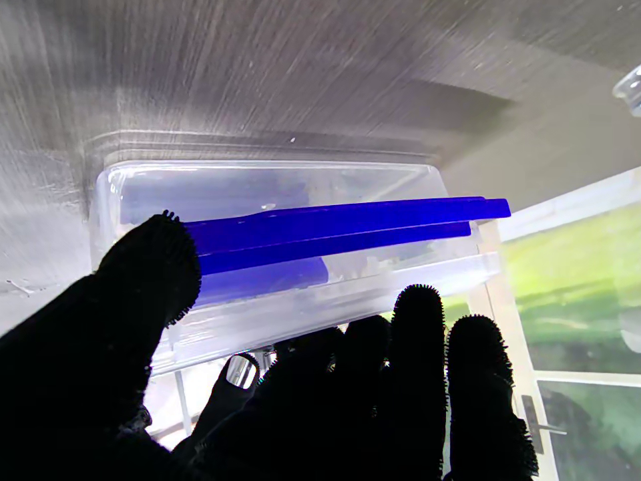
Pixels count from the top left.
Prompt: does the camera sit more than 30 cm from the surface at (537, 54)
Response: no

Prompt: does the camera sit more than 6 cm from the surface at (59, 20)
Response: yes

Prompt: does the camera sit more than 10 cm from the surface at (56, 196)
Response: yes

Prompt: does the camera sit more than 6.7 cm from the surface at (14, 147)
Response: yes

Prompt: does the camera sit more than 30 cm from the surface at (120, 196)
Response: no

